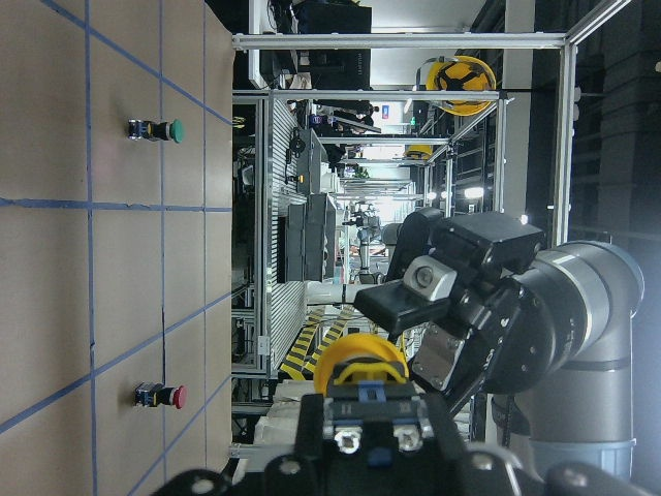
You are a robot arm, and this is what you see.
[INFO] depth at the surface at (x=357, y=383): 157 millimetres
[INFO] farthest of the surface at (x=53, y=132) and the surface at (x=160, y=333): the surface at (x=160, y=333)
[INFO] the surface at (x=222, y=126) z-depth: 1207 millimetres
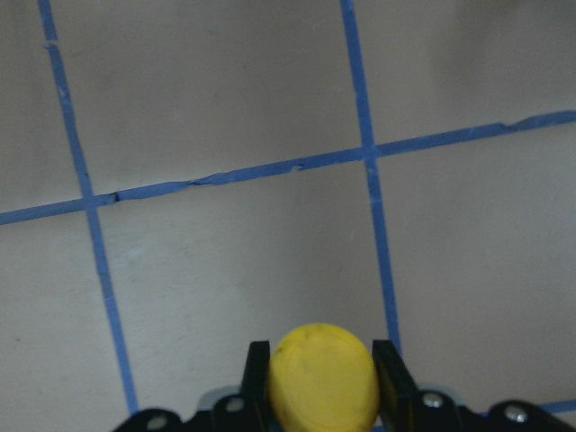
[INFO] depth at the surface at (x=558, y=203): 332 millimetres
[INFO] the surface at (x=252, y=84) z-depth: 333 millimetres
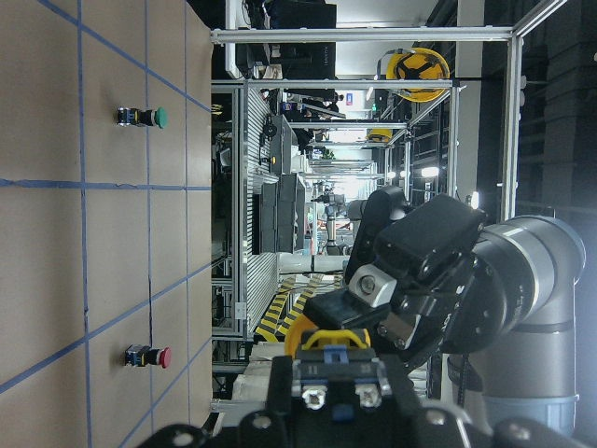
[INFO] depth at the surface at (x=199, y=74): 1139 millimetres
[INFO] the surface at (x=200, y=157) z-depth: 1200 millimetres
